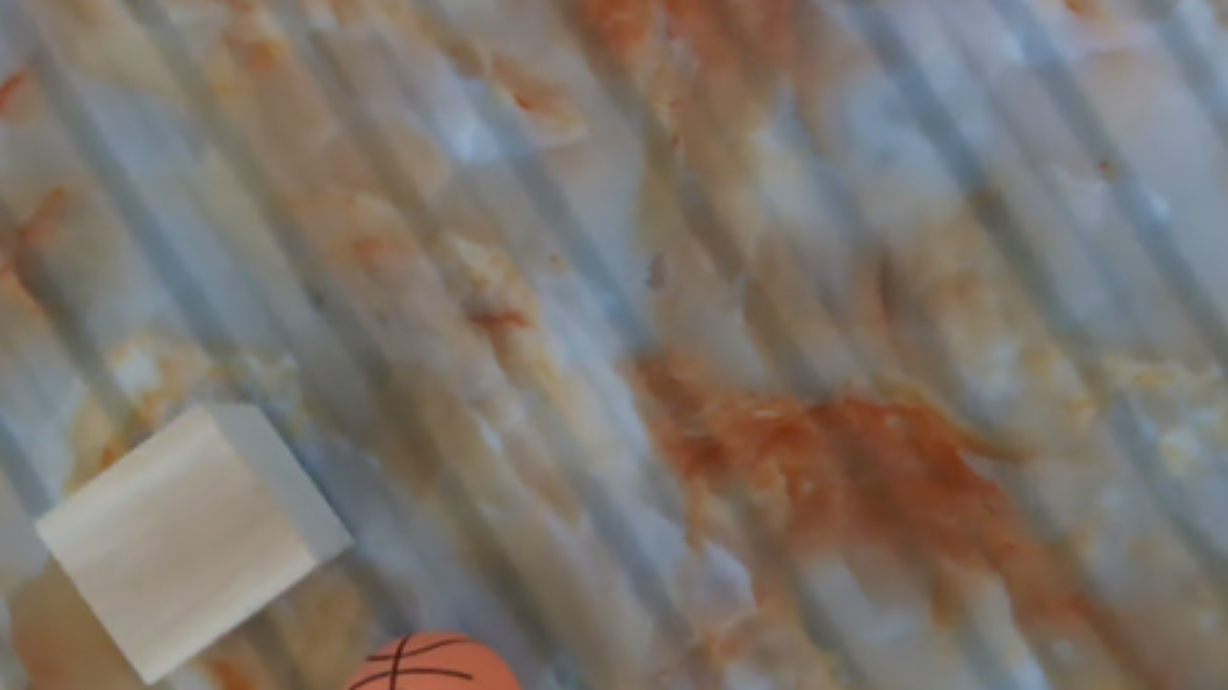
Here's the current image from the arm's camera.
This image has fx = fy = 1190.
<question>Sliding the cube seen at (191,535) straight sideways in the image until it meets the ball seen at (436,686), which direction would it travel: right or left?
[A] right [B] left</question>
<answer>[A] right</answer>
<question>If the cube seen at (191,535) were knocked directly away from the ball seen at (436,686), would it slide toward the left or right edge of the picture?
[A] right [B] left</question>
<answer>[B] left</answer>
